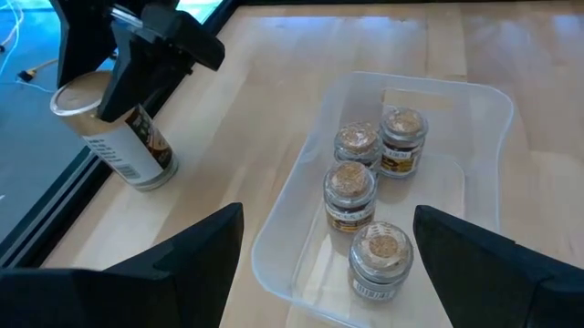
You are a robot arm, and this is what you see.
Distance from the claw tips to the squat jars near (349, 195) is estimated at 10.7 centimetres.
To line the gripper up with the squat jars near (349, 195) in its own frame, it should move 2.9 centimetres to the right and 3.7 centimetres down.
